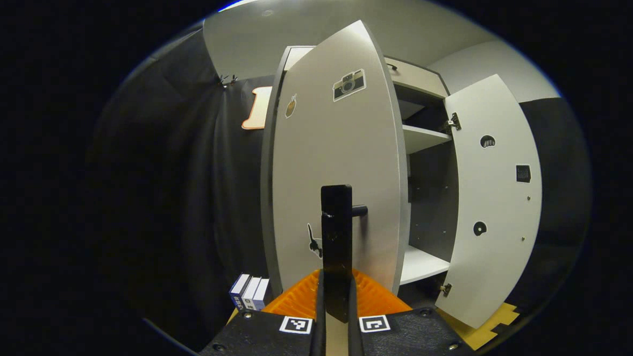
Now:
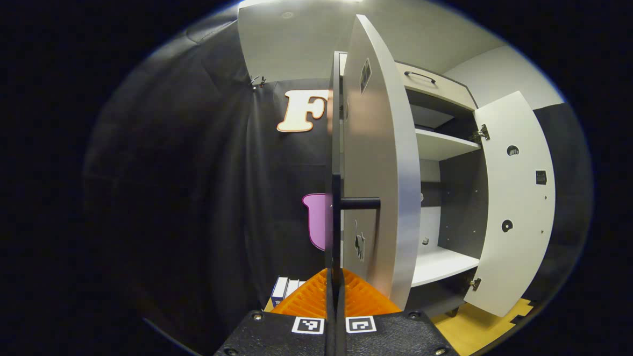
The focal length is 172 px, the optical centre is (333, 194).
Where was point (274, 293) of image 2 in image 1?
[233, 290]
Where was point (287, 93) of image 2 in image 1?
[254, 91]
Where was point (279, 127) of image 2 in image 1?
[244, 124]
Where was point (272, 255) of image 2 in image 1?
[242, 251]
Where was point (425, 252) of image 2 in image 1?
hidden
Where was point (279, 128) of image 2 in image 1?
[243, 126]
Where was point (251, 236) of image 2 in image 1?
[220, 234]
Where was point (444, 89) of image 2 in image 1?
[407, 76]
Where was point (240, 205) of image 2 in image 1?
[208, 203]
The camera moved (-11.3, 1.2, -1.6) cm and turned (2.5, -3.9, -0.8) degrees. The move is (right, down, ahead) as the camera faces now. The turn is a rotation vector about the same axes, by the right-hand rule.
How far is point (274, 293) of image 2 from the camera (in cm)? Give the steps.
In image 1: (233, 290)
Lens distortion: too large to triangulate
Estimated depth: about 40.0 cm
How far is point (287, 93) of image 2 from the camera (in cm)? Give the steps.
In image 1: (254, 91)
Lens distortion: too large to triangulate
Estimated depth: about 77.5 cm
